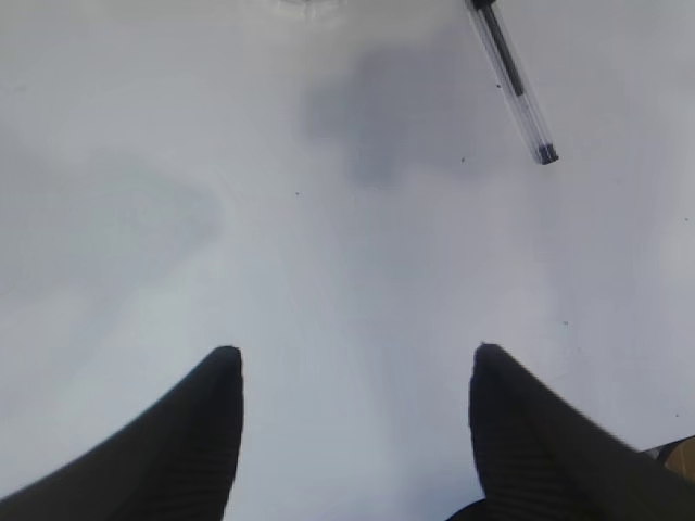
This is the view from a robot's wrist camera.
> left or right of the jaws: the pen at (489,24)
right
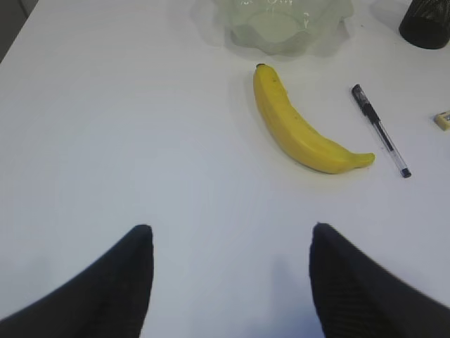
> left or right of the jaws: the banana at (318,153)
right
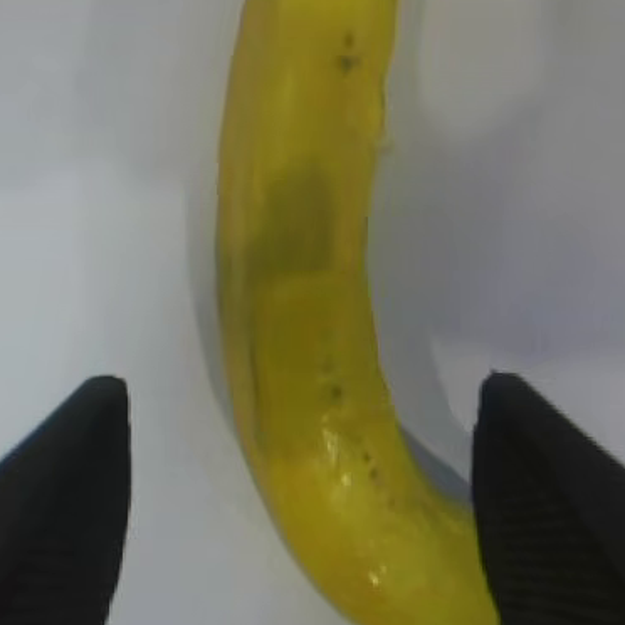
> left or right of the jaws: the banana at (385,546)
right
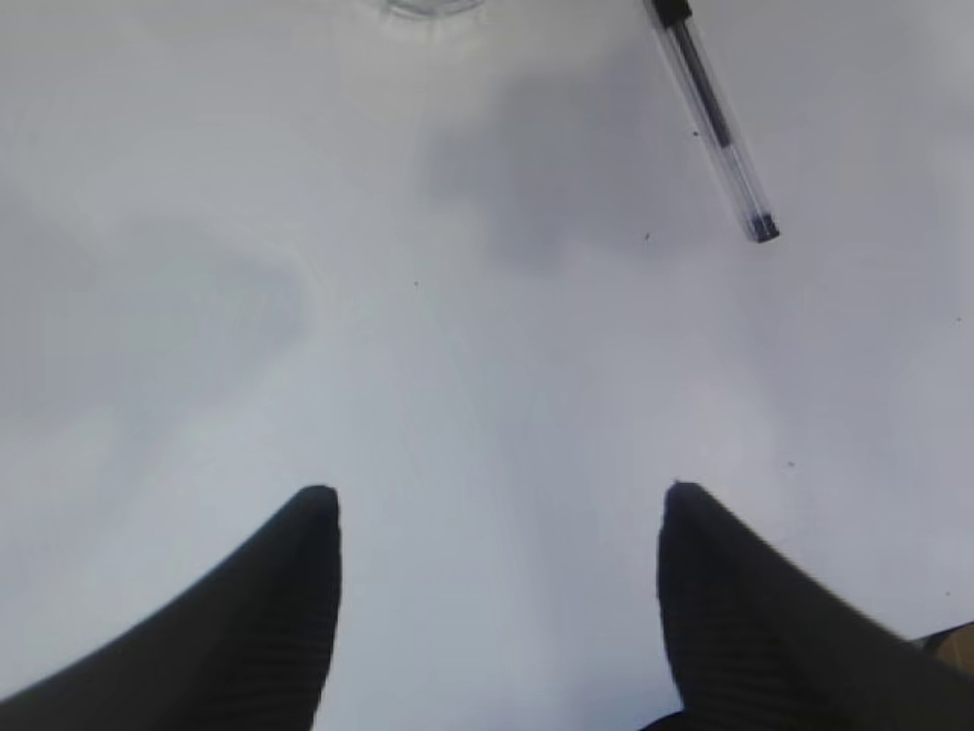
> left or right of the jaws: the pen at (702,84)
right
